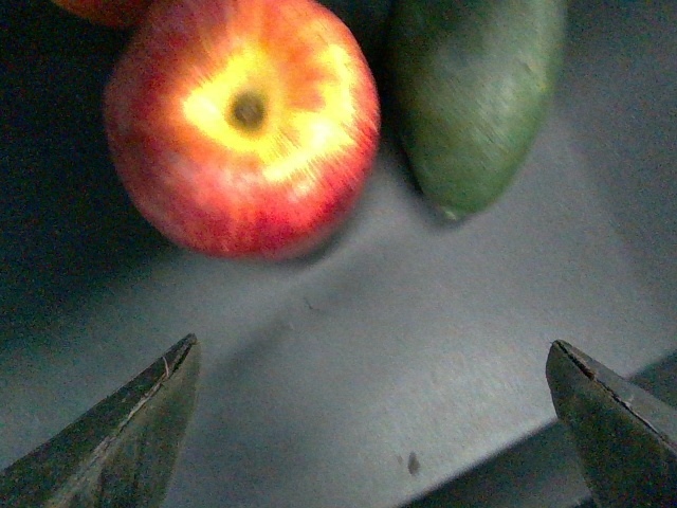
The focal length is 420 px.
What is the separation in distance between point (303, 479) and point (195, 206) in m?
0.12

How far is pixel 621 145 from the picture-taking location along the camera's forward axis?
164 millimetres

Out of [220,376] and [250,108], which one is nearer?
[250,108]

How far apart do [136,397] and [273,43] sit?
0.08 meters

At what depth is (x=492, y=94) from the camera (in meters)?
0.12

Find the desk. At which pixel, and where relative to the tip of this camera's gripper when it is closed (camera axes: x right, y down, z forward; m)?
(424, 348), offset (0.026, 0.013, 0.065)

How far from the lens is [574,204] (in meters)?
0.17

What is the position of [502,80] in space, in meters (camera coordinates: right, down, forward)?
(0.047, -0.051, 0.120)

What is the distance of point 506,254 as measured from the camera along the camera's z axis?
0.17 metres

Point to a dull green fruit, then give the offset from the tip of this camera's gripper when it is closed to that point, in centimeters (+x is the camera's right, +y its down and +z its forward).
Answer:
(475, 101), offset (3.2, -6.8, 2.1)

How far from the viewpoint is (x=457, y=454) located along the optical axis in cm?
16.5

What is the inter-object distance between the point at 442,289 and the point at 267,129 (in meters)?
0.10

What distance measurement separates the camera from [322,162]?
0.10 m

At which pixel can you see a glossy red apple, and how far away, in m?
[241,125], 0.101 m

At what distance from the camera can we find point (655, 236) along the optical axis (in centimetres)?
16.7

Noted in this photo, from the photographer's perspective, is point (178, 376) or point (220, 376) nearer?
point (178, 376)

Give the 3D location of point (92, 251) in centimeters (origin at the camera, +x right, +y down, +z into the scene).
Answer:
(-9.4, -0.3, 15.9)

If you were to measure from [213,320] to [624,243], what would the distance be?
0.17 metres

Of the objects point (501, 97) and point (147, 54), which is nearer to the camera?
point (147, 54)

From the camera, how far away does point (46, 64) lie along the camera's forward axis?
0.15 metres
